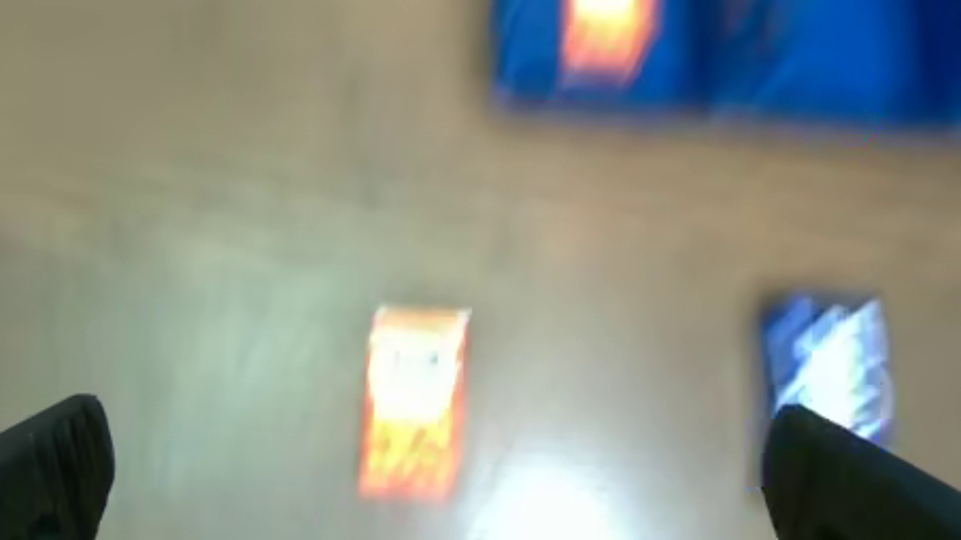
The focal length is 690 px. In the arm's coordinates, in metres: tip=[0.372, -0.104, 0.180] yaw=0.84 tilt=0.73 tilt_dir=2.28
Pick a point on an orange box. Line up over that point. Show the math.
Orange box: at (417, 349)
Spot straight below the gripper: (398, 395)
Error right in the image ~ 0.007 m
Error up in the image ~ 0.018 m
Image right, in the arm's axes = (cos(yaw), sin(yaw)) = (cos(0.84), sin(0.84)) = (0.667, 0.745)
Image up, in the arm's axes = (-sin(yaw), cos(yaw)) = (-0.745, 0.667)
Move = error right * image right + error up * image up = 0.007 * (0.667, 0.745) + 0.018 * (-0.745, 0.667) = (-0.009, 0.017) m
Goal = tip + move = (0.372, -0.104) + (-0.009, 0.017) = (0.363, -0.087) m
Distance to move = sqrt((-0.009)**2 + 0.017**2) = 0.019 m
Lined up to begin with (within 0.02 m)? 0.019 < 0.02, so yes
